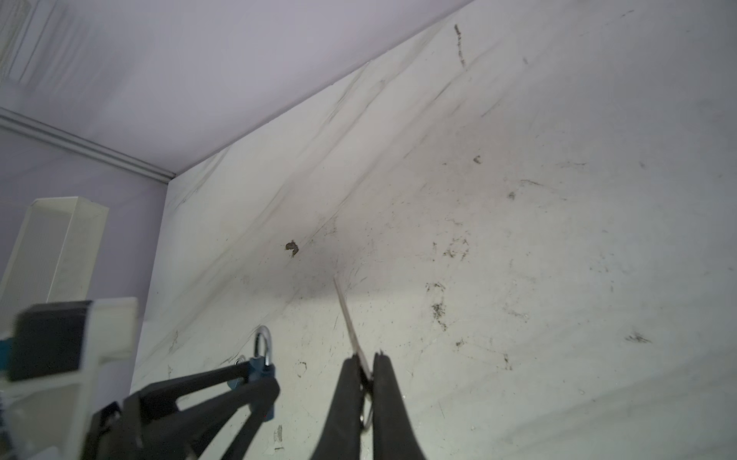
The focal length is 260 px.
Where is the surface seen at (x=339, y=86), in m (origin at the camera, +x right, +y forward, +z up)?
(-0.044, 0.464, 0.230)

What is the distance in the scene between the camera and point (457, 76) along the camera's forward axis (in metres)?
0.344

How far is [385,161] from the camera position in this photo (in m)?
0.372

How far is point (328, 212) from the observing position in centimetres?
40.7

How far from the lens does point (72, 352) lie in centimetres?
13.5

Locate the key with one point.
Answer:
(346,313)

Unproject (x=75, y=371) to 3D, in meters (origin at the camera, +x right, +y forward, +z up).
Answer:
(-0.150, 0.135, -0.073)

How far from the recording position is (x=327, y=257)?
0.387m

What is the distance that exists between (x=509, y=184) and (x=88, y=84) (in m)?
0.754

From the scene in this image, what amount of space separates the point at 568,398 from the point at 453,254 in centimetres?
14.7

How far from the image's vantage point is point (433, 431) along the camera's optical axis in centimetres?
26.2

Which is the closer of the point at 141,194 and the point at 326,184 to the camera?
the point at 326,184

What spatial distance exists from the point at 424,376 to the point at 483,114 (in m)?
0.291

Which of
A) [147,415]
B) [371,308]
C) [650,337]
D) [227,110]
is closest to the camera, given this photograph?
[147,415]

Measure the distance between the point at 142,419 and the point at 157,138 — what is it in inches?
27.07

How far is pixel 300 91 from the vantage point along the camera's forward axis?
1.711 feet

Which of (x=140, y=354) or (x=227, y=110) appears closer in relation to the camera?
(x=227, y=110)

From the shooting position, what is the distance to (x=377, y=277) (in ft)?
1.102
